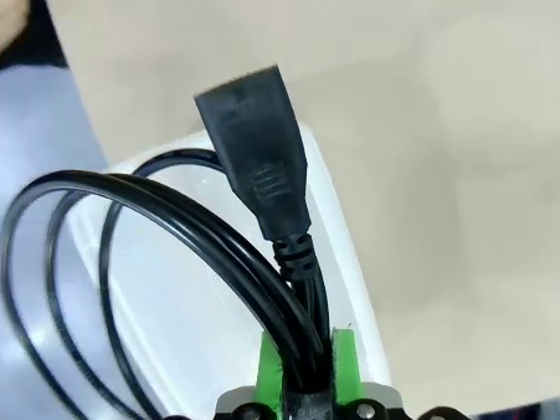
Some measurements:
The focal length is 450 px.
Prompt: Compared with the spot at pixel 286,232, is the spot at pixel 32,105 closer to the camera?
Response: No.

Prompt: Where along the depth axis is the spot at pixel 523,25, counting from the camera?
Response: Around 313 mm.

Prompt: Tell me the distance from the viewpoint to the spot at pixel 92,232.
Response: Around 354 mm.

